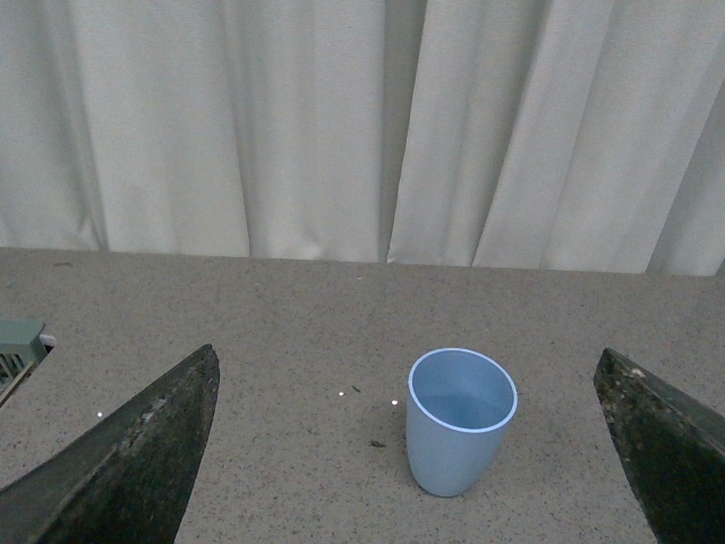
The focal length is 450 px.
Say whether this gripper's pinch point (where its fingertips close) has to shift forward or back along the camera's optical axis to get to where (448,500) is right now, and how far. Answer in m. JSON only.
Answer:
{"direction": "forward", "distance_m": 0.262}

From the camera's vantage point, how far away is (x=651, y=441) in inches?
3.20

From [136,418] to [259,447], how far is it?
0.349 meters

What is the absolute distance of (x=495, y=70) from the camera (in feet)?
1.707

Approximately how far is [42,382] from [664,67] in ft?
2.482

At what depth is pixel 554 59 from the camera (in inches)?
19.52

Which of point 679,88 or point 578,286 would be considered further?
point 578,286

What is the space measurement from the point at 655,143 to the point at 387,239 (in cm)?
36.2

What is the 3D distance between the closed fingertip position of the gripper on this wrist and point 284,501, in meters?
0.307

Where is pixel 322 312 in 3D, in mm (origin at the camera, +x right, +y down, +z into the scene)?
(-49, 41, 559)

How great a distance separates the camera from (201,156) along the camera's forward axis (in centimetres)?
57.2

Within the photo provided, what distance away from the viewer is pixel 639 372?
8.7 cm

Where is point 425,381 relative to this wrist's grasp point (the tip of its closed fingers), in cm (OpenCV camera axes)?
(4.0, 6.3, 26.0)

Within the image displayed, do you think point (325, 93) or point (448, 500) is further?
point (325, 93)

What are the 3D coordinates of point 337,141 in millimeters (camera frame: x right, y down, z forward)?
(-31, -170, 559)

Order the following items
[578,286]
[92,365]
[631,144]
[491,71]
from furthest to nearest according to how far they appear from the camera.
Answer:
[578,286]
[631,144]
[491,71]
[92,365]

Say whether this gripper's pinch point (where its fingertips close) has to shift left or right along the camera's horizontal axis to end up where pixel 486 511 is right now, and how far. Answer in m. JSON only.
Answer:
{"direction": "right", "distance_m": 0.089}

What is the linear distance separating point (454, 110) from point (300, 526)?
0.461m

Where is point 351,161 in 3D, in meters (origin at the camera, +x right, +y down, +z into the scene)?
(-0.013, -0.149, 0.573)

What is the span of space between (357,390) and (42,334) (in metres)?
0.350

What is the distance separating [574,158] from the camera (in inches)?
22.95

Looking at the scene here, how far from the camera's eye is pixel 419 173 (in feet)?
1.883

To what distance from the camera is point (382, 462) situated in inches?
15.30

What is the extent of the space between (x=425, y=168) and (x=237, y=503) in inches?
16.65

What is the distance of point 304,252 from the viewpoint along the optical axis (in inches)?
25.87

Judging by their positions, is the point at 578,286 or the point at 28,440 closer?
the point at 28,440

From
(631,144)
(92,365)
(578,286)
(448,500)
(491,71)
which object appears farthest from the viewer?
(578,286)
